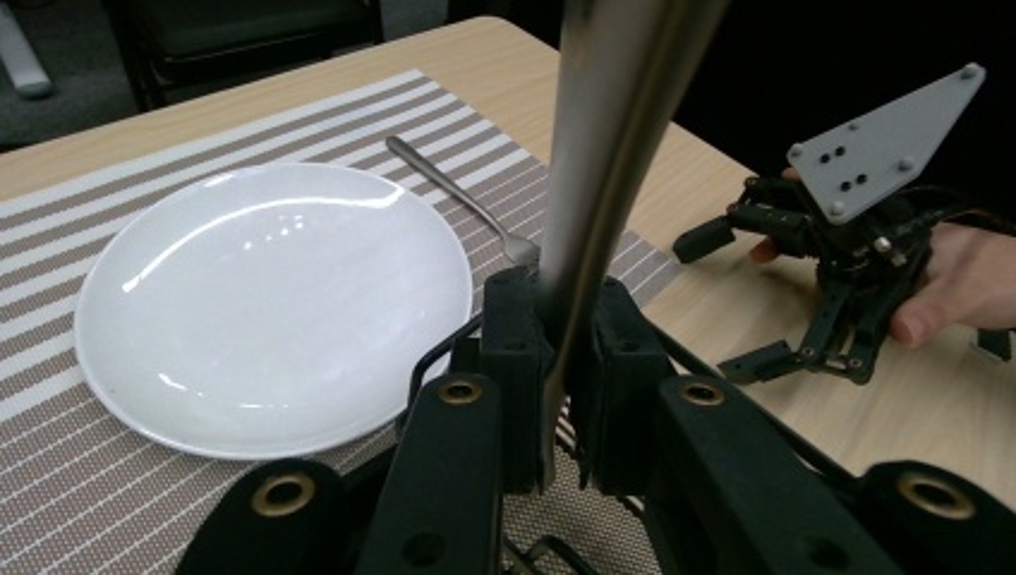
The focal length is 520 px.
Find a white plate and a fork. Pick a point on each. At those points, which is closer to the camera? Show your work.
White plate: at (269, 298), depth ≈ 29.1 cm
Fork: at (463, 200), depth ≈ 36.5 cm
Comparison: 29.1 < 36.5
Closer: white plate
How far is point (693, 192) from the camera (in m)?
0.42
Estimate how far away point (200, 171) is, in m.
0.35
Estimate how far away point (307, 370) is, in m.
0.27
